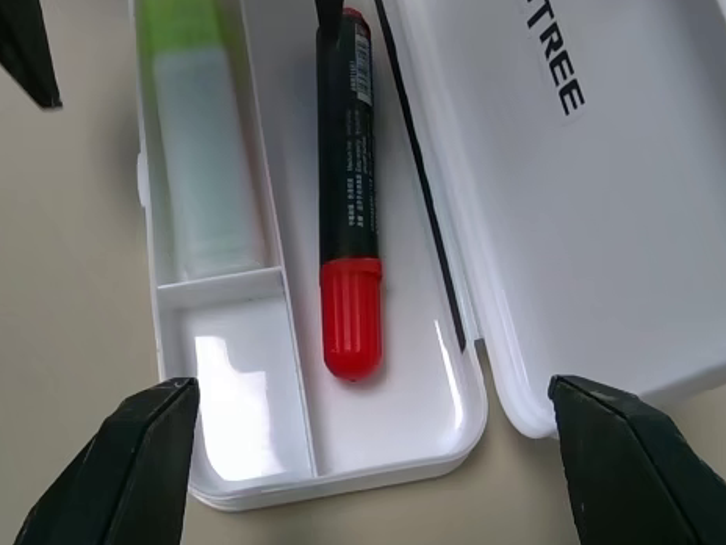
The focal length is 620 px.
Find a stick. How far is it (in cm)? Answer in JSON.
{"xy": [196, 147], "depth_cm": 19.4}
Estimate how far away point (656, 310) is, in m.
0.12
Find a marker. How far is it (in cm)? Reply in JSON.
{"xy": [349, 191], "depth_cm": 17.9}
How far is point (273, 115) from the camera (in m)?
0.20
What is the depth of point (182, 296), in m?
0.18
